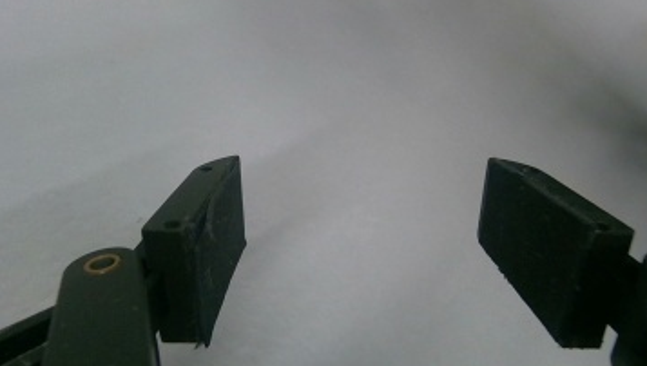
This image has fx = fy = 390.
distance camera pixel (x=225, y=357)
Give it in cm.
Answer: Approximately 12.8 centimeters.
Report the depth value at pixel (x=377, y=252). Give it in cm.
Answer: Somewhere near 16.7 centimeters.
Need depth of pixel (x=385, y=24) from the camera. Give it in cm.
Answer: Somewhere near 23.2 centimeters.
